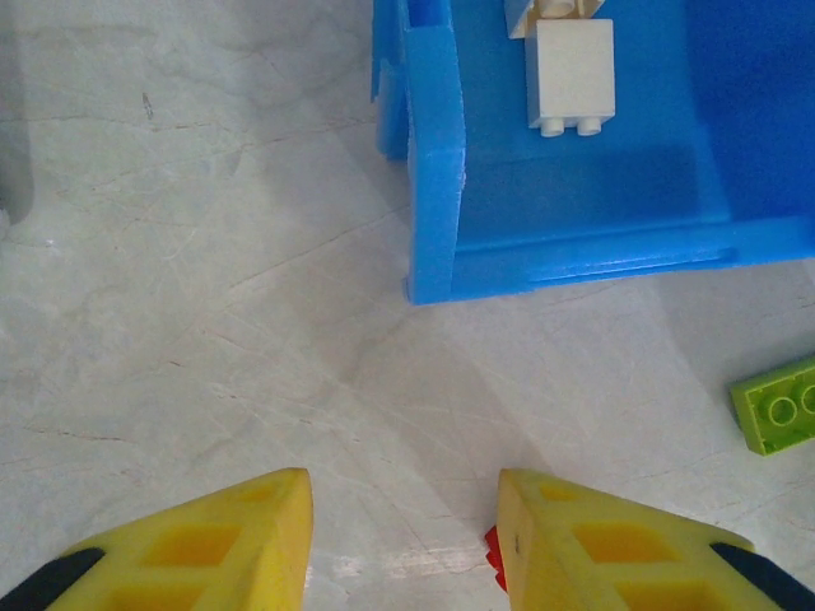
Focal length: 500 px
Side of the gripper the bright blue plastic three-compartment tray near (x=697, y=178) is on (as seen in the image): right
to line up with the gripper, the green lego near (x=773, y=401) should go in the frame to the left.
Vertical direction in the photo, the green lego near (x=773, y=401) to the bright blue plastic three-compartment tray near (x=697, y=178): up.
